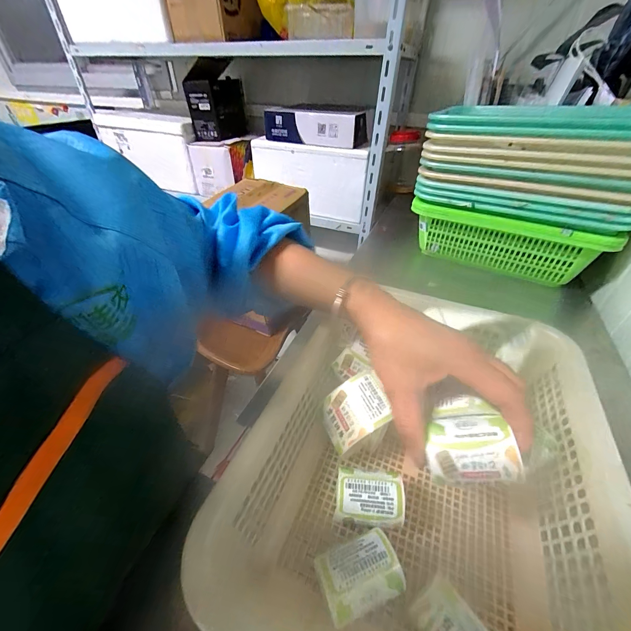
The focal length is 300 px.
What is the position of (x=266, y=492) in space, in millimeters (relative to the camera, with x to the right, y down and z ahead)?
(-41, 148, 246)

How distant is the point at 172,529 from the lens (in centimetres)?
25.9

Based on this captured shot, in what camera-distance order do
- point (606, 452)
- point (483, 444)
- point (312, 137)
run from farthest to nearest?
point (312, 137)
point (606, 452)
point (483, 444)

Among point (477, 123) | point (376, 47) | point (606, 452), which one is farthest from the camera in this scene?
point (376, 47)

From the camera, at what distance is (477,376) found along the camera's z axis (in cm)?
18.8

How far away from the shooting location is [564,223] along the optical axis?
486 mm

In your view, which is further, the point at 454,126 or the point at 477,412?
the point at 454,126

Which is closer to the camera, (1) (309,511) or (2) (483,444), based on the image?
(2) (483,444)

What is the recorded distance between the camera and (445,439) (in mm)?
198

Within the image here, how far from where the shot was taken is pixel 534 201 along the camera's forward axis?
0.492m

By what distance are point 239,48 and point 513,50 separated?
765 mm

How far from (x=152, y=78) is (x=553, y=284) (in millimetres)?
1764

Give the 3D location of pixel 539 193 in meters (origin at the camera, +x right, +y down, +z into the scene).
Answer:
(0.368, -0.201, 0.485)

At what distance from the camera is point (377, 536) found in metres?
0.222

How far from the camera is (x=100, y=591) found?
0.216 metres

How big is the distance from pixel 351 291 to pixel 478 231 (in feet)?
1.480

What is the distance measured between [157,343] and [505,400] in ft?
0.815

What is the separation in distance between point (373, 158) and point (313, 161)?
20.6 centimetres

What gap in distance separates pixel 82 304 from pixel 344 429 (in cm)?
22.7

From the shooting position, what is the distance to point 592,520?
0.210 m

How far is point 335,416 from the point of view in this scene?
0.291m

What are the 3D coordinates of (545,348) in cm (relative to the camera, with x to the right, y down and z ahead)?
(25.9, 3.7, 33.3)

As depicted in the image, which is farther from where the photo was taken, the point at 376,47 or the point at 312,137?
the point at 312,137
